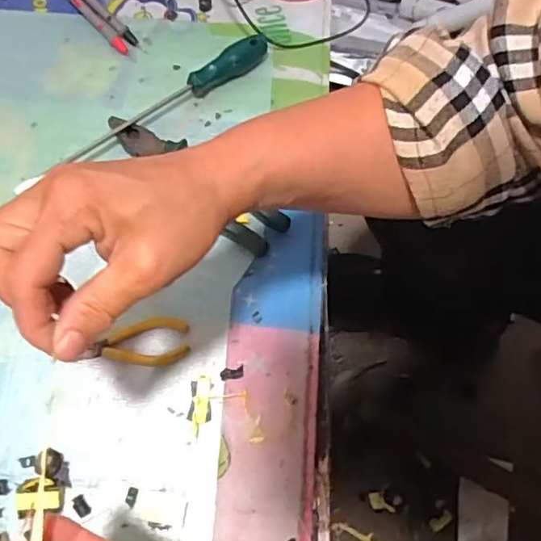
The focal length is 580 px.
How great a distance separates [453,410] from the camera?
76.6cm

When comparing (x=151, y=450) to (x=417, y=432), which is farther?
(x=417, y=432)

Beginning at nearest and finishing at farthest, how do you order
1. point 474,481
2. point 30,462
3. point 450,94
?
point 450,94 < point 30,462 < point 474,481

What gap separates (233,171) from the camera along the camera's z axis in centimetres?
27.9

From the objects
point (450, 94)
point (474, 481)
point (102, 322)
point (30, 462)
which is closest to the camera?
point (102, 322)

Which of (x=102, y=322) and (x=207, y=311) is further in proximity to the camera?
(x=207, y=311)

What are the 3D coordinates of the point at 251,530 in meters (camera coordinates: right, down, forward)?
(-0.015, 0.185, 0.433)

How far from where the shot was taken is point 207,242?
0.276m

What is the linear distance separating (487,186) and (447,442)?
1.663 feet

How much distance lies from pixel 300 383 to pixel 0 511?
0.797 ft

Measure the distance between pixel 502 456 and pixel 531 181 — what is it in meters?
0.512

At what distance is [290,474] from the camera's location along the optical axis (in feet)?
1.467

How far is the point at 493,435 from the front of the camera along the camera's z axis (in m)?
0.757

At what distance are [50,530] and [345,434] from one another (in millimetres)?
518

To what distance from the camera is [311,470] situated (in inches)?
17.91

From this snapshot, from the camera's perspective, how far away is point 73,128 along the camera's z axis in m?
0.545

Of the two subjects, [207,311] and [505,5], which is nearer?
[505,5]

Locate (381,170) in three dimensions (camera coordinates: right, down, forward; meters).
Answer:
(0.059, -0.054, 0.312)

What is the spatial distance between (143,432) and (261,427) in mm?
91

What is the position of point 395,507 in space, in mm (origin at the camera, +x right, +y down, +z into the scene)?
(143, 276, 723)

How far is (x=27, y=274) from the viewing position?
0.243m

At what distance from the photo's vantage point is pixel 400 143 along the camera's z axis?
303 millimetres

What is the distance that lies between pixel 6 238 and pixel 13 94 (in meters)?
0.360
